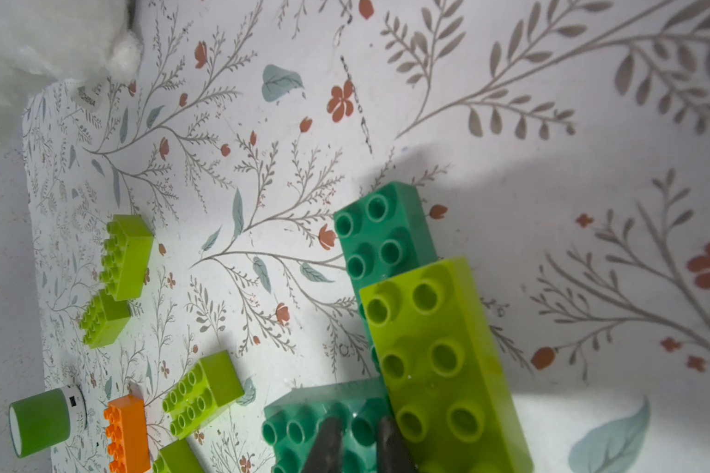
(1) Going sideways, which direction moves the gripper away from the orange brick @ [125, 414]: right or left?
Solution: Right.
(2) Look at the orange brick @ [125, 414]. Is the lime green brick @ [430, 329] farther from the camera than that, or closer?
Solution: Closer.
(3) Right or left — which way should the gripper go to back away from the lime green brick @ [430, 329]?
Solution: Left.
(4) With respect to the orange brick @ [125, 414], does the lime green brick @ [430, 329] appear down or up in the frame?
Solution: Up.
